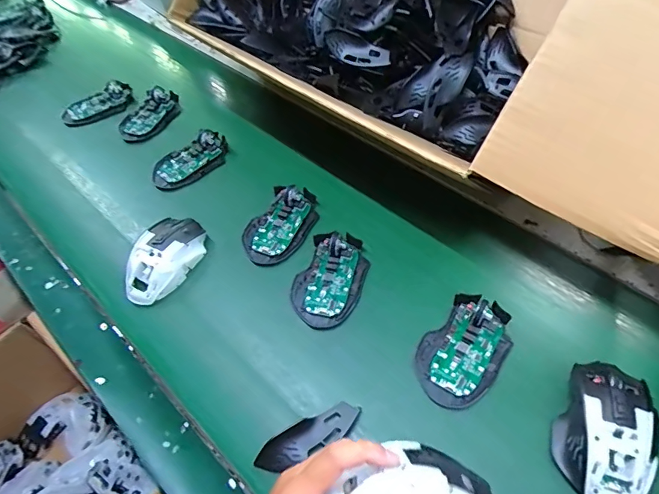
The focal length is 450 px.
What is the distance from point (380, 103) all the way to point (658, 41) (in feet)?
0.93

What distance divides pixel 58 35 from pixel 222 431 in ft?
2.76

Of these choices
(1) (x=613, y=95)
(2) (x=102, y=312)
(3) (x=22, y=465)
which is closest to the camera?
(1) (x=613, y=95)

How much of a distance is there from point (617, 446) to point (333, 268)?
298 mm

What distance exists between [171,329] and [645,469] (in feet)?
1.47

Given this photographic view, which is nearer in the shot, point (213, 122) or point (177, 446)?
point (177, 446)

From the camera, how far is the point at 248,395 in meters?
0.43

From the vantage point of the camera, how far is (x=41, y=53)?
84.1 cm

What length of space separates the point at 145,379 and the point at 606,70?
492 millimetres

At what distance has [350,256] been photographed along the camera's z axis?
1.680 ft

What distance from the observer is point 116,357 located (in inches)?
18.54

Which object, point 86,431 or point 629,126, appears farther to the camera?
point 86,431

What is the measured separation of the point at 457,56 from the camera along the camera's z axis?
535mm

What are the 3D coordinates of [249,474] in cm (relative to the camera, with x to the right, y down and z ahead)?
(-7.1, 20.1, 39.7)

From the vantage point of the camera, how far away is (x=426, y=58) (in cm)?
56.0

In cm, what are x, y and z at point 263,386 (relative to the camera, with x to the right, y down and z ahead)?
(-6.4, 13.6, 43.7)

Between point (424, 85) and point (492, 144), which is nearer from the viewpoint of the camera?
point (492, 144)

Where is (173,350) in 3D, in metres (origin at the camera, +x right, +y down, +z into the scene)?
(-0.165, 0.109, 0.474)

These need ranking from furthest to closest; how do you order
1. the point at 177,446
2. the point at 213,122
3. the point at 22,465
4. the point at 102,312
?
the point at 213,122 > the point at 22,465 > the point at 102,312 > the point at 177,446

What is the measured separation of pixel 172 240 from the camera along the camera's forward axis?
20.43 inches

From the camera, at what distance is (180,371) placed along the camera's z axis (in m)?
0.46

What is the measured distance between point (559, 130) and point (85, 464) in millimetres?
792

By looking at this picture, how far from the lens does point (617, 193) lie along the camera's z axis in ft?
1.21
